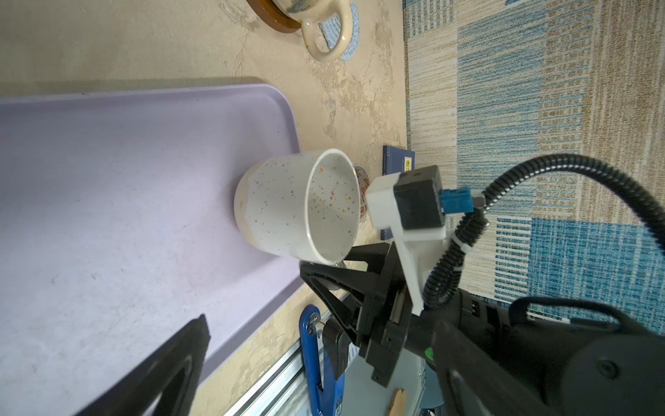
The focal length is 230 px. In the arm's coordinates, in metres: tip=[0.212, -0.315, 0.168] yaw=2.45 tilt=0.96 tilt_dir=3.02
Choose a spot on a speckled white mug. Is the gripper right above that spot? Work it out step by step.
Speckled white mug: at (296, 202)
Where the gripper would land: (174, 266)
Gap right in the picture: about 0.051 m
Gap up in the picture: about 0.049 m
Picture right, in the arm's axes = (cos(yaw), sin(yaw)) = (cos(2.45), sin(2.45)) = (-0.770, 0.638)
Picture up, in the arm's axes = (-sin(yaw), cos(yaw)) = (-0.638, -0.770)
Move = gap right * picture right + gap up * picture up = 0.051 * (-0.770, 0.638) + 0.049 * (-0.638, -0.770) = (-0.071, -0.005) m
Target = tip + move = (0.212, -0.315) + (-0.071, -0.005) = (0.141, -0.320) m
Length of the move = sqrt((-0.071)^2 + (-0.005)^2) = 0.071 m
Lined up (within 0.02 m)? 0.071 >= 0.02, so no
